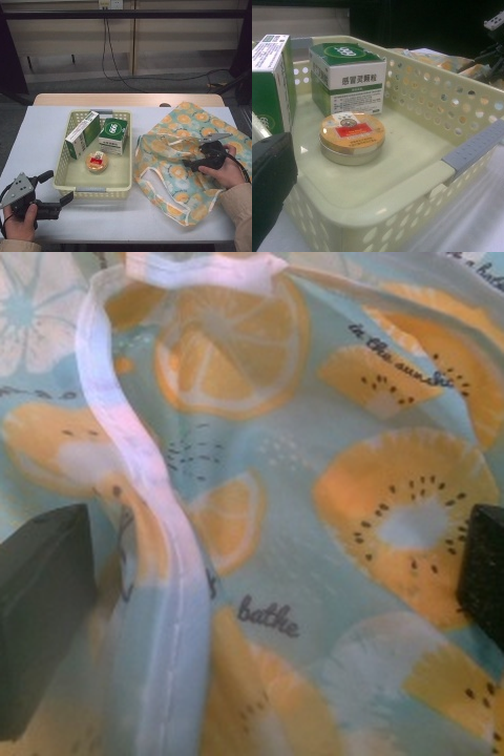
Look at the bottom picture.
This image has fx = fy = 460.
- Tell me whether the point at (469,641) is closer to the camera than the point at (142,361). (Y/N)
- Y
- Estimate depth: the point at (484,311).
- It's 125 mm away.
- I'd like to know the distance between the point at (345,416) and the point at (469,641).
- Approximately 67 mm.
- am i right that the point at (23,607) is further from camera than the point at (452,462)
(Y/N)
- N
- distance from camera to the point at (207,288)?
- 143 mm, roughly.
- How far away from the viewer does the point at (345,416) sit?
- Roughly 133 mm.
